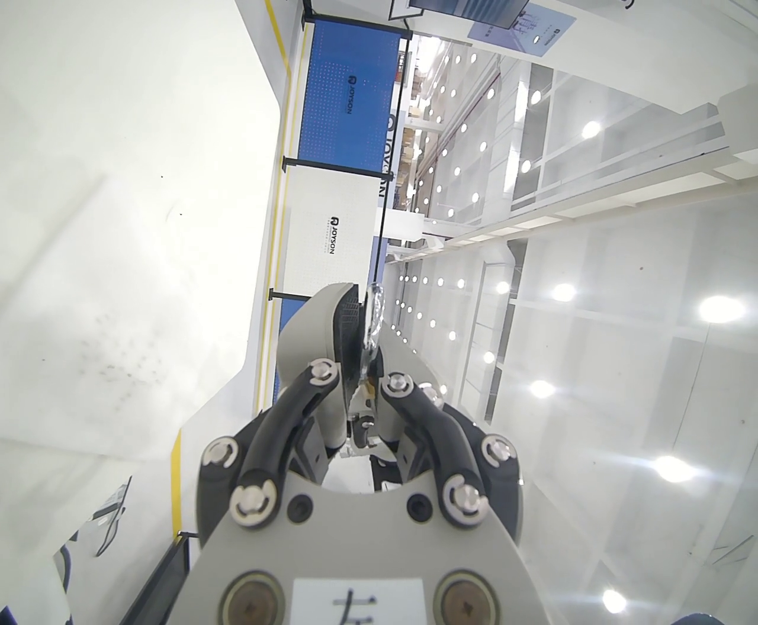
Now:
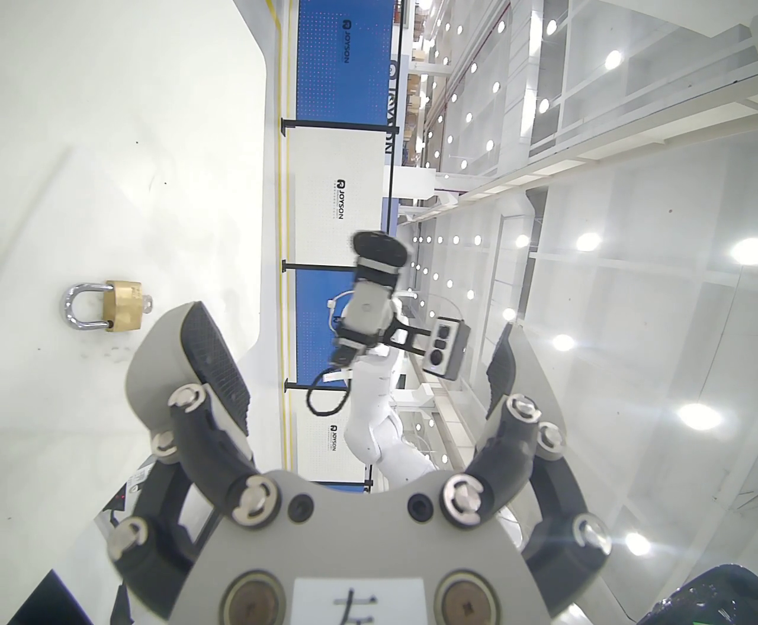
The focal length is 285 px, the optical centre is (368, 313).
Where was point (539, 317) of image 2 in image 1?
[517, 362]
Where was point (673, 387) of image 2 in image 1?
[646, 438]
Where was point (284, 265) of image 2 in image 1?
[271, 293]
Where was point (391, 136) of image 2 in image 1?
[385, 181]
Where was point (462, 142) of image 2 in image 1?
[450, 193]
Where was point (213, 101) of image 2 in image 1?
[230, 144]
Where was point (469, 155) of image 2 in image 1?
[456, 204]
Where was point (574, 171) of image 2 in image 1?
[552, 227]
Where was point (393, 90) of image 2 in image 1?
[390, 140]
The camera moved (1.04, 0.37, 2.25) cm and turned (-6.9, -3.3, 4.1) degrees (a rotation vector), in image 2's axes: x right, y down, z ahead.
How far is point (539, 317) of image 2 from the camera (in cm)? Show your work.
Match in image 1: (517, 362)
Lens distortion: small
Corrected for the turn = (517, 362) rotated by (6.9, 3.3, -4.1) degrees = (539, 317)
Parallax in x = 539 - 539 = 0 px, too small to triangulate
Estimated depth ≈ 831.5 cm
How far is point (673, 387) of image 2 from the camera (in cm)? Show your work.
Match in image 1: (646, 438)
Lens distortion: too large to triangulate
Estimated depth ≈ 495.7 cm
